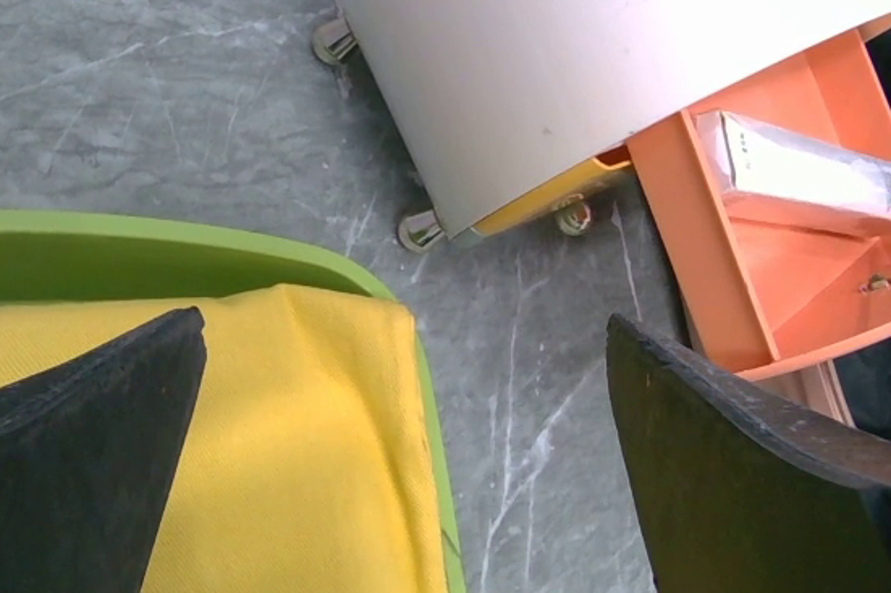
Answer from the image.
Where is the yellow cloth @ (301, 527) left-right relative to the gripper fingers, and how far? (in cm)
4.1 centimeters to the left

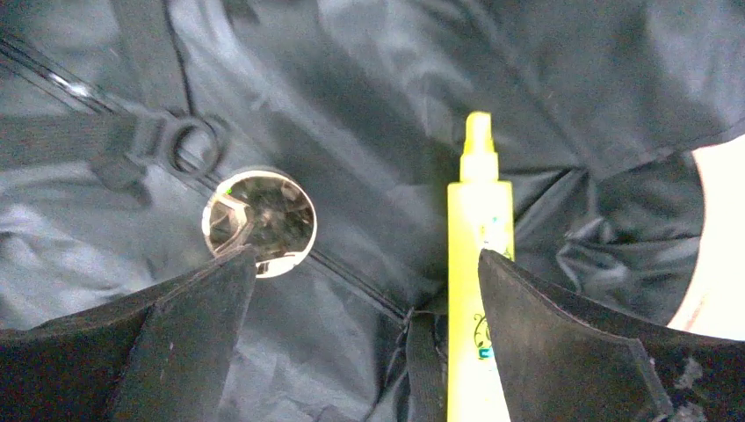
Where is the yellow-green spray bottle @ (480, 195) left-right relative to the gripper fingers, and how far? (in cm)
6.8 centimeters to the right

